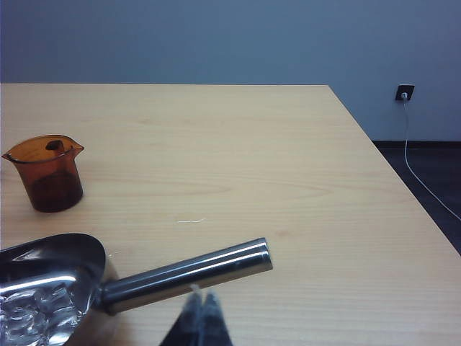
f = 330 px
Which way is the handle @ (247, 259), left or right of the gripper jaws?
right
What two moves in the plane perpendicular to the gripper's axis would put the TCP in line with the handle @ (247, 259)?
right: 1.5cm, then down: 5.4cm
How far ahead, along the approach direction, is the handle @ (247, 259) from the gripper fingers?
about 6.7cm
